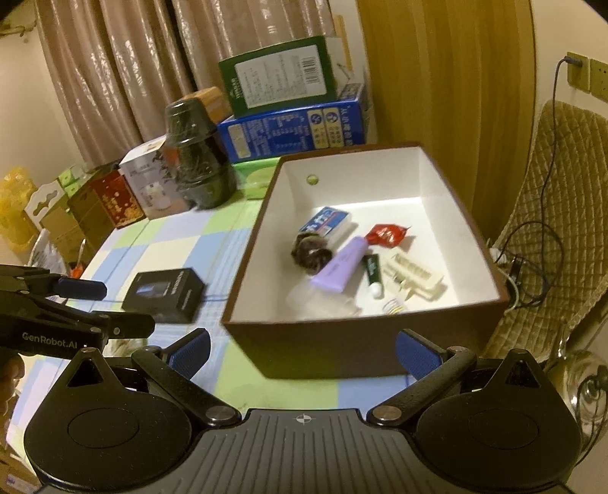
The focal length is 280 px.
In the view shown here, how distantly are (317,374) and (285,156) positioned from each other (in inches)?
14.17

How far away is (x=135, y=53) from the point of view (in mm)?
1076

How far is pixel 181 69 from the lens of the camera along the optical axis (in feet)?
3.873

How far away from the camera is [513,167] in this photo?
2.202ft

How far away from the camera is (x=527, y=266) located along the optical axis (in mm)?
634

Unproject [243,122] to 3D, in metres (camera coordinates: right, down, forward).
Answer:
(-0.114, -0.272, 0.493)

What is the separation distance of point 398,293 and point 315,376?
0.152 meters

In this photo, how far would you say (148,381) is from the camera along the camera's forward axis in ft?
0.236

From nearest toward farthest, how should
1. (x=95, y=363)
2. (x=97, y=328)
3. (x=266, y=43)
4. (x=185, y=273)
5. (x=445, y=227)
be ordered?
(x=95, y=363) < (x=97, y=328) < (x=445, y=227) < (x=185, y=273) < (x=266, y=43)

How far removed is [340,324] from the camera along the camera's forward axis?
0.713 ft

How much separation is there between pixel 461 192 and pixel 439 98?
0.304 m

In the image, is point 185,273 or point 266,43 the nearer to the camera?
point 185,273

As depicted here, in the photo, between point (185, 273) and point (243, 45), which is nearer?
point (185, 273)

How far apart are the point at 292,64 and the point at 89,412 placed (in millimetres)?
516

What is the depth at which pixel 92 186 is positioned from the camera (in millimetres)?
585

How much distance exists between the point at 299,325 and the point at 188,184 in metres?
0.493

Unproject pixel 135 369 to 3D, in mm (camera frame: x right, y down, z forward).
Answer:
(-53, 34, 76)

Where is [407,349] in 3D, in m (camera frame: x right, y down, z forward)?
(0.047, 0.038, 0.117)

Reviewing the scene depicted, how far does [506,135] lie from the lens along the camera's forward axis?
60.8 cm

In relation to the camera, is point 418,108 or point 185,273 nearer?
point 185,273

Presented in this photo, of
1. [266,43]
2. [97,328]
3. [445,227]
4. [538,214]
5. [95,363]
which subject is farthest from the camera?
[266,43]

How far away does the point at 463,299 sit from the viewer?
0.997 ft

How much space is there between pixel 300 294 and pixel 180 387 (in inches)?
12.70
